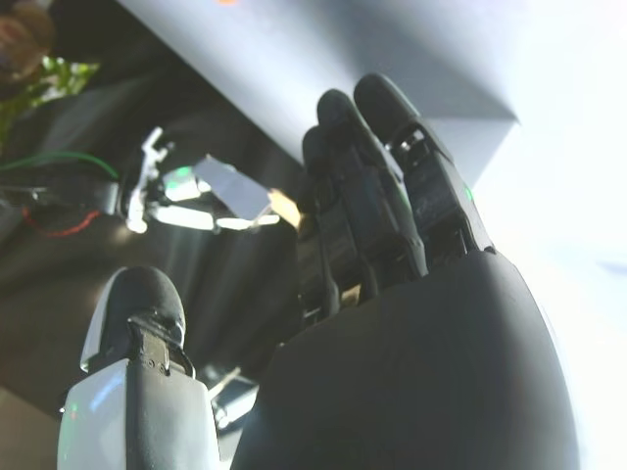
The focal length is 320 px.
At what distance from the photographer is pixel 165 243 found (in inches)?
34.01

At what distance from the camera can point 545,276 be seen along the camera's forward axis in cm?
43.7

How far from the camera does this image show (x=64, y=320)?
81.9cm

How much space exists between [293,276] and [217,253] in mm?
226

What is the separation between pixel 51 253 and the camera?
2.604 feet

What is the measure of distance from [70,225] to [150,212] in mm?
482

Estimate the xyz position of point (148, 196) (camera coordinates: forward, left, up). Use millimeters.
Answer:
(489, 284, 81)

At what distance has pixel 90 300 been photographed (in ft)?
2.728

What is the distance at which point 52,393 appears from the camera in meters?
0.831

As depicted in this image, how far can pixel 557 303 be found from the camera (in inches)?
16.06

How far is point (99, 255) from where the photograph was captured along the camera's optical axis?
32.49 inches

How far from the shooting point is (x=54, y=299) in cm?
80.7

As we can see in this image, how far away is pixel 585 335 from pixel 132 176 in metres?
0.643

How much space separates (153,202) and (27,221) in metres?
0.553

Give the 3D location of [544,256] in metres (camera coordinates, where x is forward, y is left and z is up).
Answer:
(0.454, -0.295, -0.009)

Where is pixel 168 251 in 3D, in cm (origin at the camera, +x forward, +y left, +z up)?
(86.9, 45.0, -0.3)
